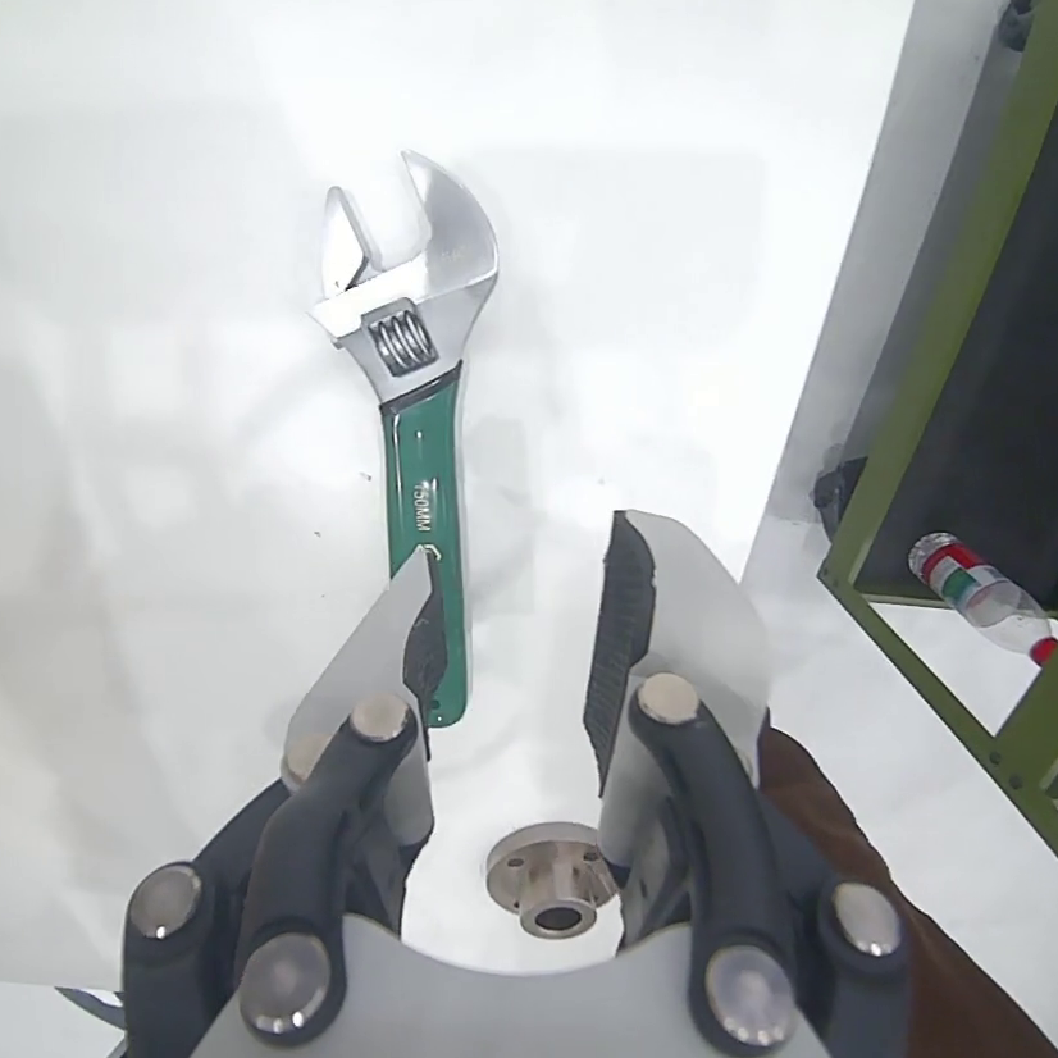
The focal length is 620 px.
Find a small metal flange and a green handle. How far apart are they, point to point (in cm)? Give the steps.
Small metal flange: at (557, 880), depth ≈ 23.1 cm
Green handle: at (425, 428), depth ≈ 14.6 cm
Difference in the image plane ≈ 15.5 cm
Depth difference = 23.1 − 14.6 = 8.5 cm
Total distance = √(difference in the image plane² + depth difference²) = √(15.5² + 8.5²) = 17.7 cm
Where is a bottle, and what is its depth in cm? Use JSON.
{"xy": [983, 585], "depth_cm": 66.3}
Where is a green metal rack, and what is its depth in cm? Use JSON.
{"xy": [1013, 338], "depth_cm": 62.6}
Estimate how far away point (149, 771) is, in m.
0.215
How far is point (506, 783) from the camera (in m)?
0.224
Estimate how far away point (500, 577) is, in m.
0.177
